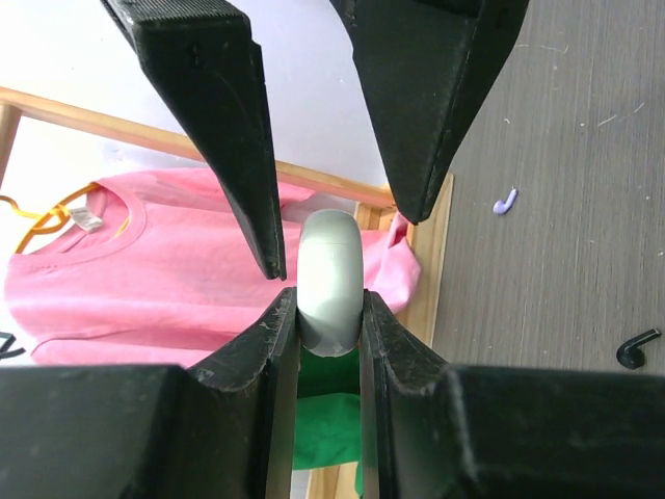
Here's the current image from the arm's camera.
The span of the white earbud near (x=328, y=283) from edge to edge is 1.9 cm.
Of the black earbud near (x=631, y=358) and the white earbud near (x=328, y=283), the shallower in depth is the white earbud.
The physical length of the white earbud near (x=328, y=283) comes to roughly 4.5 cm.
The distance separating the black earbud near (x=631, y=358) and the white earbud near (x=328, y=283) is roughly 27.0 cm.
